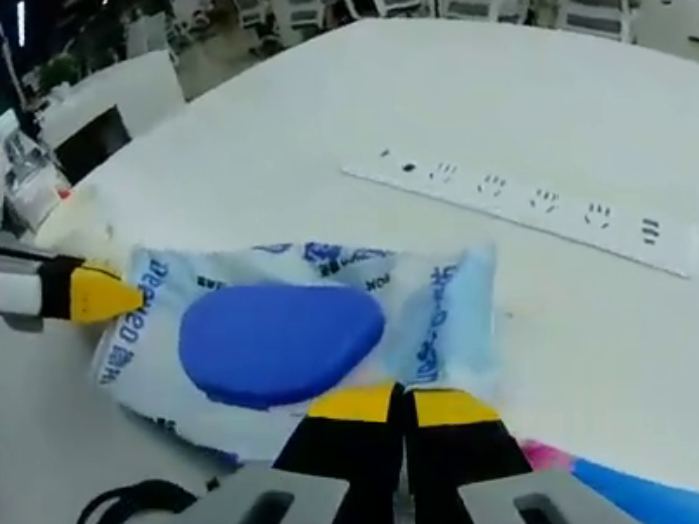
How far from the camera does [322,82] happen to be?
1.627 feet

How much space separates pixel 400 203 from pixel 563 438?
19.7 cm

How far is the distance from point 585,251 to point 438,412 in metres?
0.173

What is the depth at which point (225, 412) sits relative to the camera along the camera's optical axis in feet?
0.535

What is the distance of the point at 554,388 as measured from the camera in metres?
0.154

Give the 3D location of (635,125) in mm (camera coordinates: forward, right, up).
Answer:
(281, 302, 140)

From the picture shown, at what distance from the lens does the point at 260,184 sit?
1.093ft

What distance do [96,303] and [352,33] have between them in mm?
765

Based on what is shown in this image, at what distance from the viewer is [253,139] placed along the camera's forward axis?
0.405m

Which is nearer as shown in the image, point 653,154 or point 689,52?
point 653,154

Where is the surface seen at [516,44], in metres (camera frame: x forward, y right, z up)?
(0.500, 0.281, 0.374)

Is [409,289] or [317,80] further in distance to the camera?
[317,80]

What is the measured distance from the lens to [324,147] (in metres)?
0.353

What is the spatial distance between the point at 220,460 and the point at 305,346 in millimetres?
83

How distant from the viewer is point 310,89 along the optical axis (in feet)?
1.588

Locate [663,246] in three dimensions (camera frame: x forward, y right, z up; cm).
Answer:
(18.3, 21.4, 0.4)

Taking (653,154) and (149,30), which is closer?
(653,154)

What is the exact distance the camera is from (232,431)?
0.510 feet

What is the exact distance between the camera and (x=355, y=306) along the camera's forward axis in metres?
0.175

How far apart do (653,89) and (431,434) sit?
1.760 feet

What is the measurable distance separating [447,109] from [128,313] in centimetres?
35.4

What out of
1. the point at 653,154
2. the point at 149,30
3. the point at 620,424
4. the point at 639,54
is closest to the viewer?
the point at 620,424

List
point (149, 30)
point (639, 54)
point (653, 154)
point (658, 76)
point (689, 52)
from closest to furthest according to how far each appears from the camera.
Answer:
point (653, 154)
point (658, 76)
point (639, 54)
point (689, 52)
point (149, 30)
